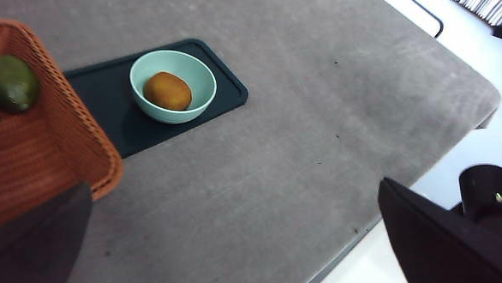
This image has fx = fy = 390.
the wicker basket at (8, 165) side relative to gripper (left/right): Left.
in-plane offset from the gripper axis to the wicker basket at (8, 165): Left: 26.0 centimetres, then down: 15.6 centimetres.
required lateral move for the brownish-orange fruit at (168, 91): Left.
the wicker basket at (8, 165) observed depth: 44.2 centimetres.
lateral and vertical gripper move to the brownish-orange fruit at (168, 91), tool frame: Left: 9.6 centimetres, then down: 11.0 centimetres.
